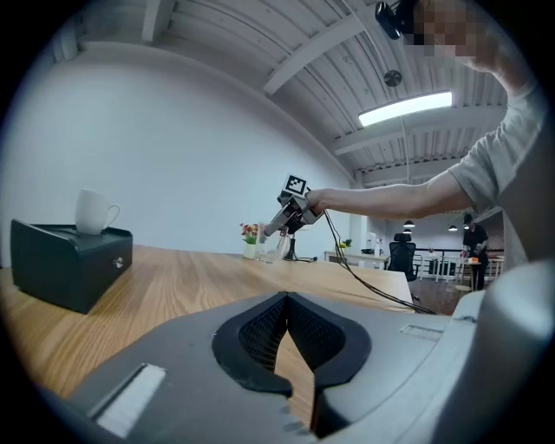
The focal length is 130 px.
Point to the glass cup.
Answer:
[276,244]

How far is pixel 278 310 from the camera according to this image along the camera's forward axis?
87 mm

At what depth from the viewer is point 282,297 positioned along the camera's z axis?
92 mm

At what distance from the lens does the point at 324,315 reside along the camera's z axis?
64mm

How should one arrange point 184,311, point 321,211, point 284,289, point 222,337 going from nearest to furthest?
point 222,337 < point 184,311 < point 284,289 < point 321,211

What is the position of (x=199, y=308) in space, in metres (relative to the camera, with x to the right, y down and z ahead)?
(-0.112, 0.120, 0.149)

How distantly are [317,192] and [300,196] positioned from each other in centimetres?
5.6

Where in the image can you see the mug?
[93,212]

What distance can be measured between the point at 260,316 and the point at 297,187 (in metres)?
0.350

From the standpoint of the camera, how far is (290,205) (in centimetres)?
36.8

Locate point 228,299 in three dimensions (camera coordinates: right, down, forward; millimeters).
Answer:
(-85, 129, 195)

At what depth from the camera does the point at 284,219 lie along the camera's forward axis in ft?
1.205

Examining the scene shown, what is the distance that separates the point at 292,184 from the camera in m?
0.374

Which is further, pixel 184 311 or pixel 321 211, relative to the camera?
pixel 321 211

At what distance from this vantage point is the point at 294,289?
0.290 metres

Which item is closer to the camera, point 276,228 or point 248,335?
point 248,335

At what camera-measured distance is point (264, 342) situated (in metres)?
0.067

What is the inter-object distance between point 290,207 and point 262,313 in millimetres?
318
